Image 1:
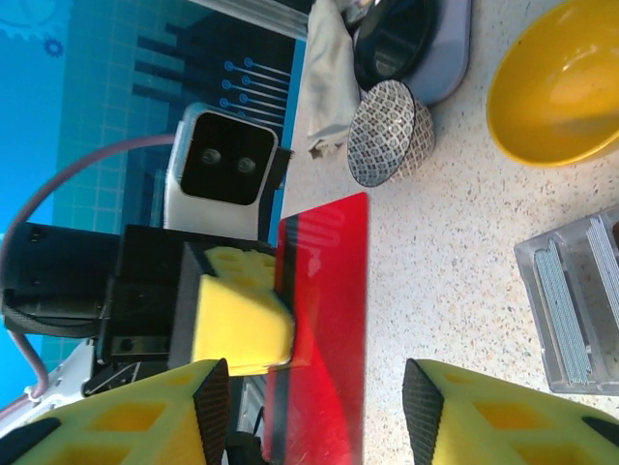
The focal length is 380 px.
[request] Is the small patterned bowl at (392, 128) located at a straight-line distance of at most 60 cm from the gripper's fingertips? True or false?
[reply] true
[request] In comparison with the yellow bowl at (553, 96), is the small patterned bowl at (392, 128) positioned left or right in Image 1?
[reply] left
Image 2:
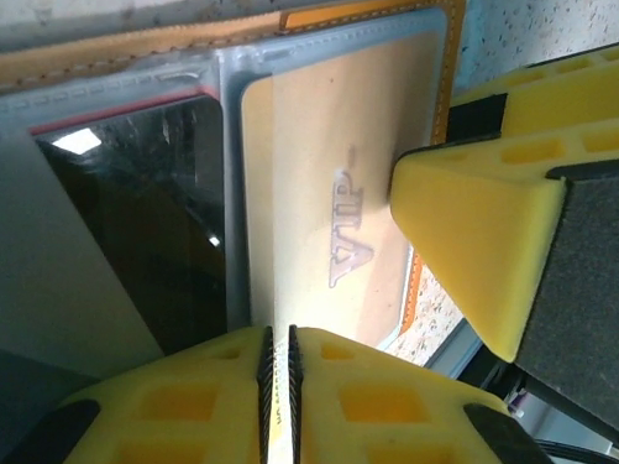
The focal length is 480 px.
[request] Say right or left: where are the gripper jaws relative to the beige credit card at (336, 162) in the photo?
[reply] left
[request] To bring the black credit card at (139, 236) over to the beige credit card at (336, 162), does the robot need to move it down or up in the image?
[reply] up
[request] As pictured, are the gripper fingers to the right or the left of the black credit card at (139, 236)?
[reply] right
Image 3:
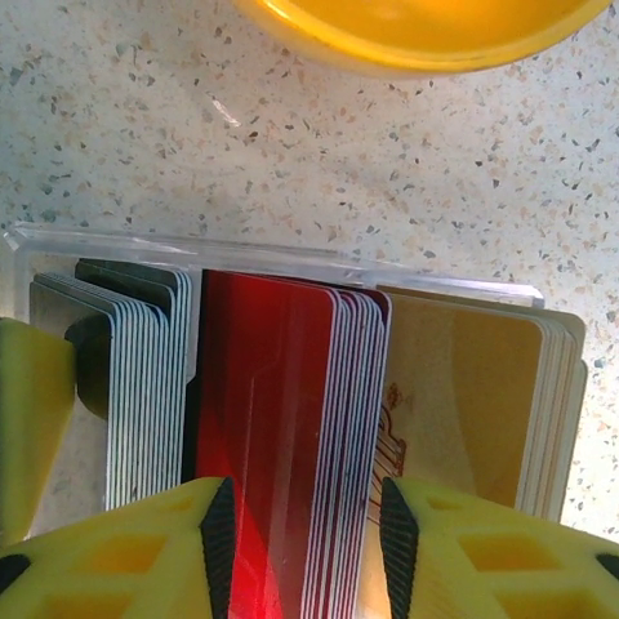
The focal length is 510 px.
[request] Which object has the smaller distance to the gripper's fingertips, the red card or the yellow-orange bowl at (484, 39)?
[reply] the red card
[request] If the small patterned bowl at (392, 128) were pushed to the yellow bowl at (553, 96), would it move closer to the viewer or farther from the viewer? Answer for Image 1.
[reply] closer
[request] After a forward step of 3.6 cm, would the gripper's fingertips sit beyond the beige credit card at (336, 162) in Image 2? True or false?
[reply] true
